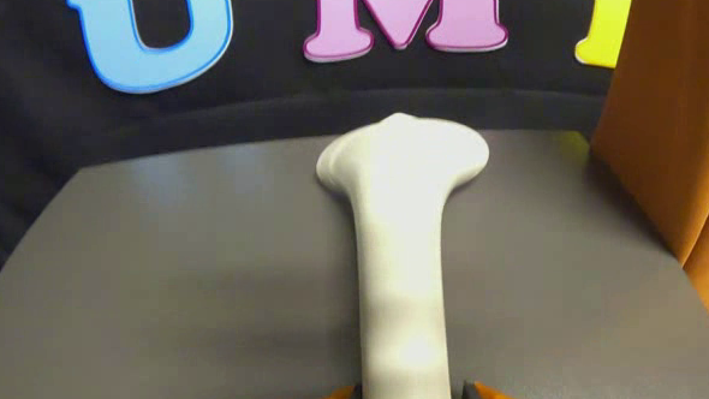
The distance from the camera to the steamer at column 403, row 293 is 0.156 m.
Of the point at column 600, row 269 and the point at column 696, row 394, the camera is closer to the point at column 696, row 394.
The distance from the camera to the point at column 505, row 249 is 0.207 m.
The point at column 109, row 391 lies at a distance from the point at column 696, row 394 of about 0.292 m.
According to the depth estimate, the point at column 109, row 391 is 0.150 m from the camera.
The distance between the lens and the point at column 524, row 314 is 0.169 m.
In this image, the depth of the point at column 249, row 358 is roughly 0.166 m.
